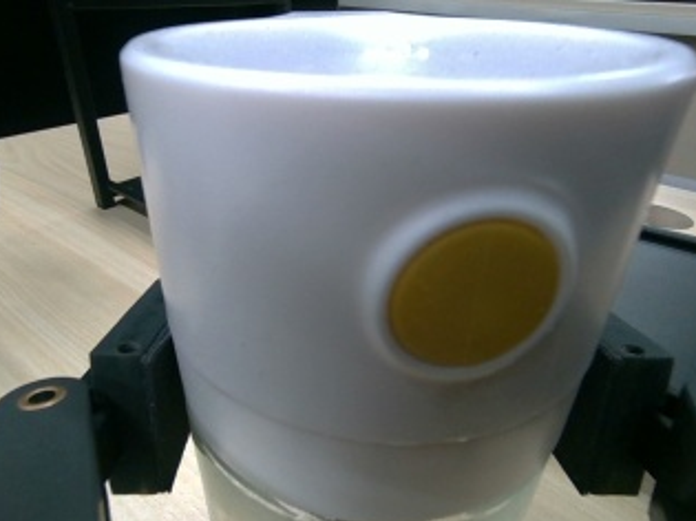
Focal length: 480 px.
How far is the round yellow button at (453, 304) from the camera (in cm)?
4.2
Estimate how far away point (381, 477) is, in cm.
5.5
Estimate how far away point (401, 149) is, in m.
0.037
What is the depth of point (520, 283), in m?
0.044
